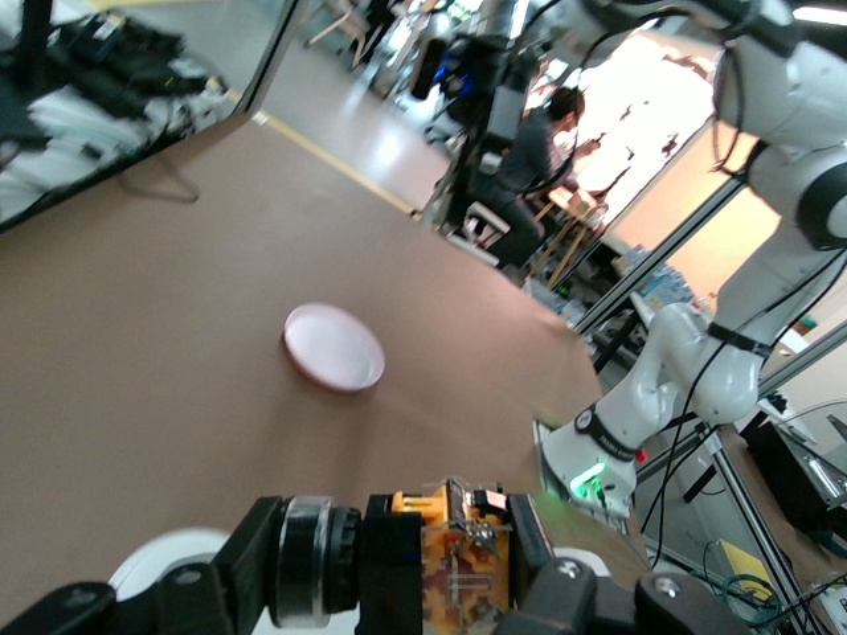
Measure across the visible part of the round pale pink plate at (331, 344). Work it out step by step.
Real size ≈ 18.5 cm
Opposite edges: (286, 324), (382, 371)
Size in the image = √((382 - 286)² + (371 - 324)²) = 107 px
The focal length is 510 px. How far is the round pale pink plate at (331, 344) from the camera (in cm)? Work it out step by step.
Distance from the camera = focal length · real size / size in the image = 510 · 18.5 / 107 = 88.2 cm
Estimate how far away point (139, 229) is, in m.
0.838
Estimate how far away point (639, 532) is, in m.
1.067
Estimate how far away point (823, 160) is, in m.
0.682
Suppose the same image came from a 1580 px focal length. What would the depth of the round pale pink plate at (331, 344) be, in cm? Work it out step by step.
Distance from the camera = focal length · real size / size in the image = 1580 · 18.5 / 107 = 273.2 cm
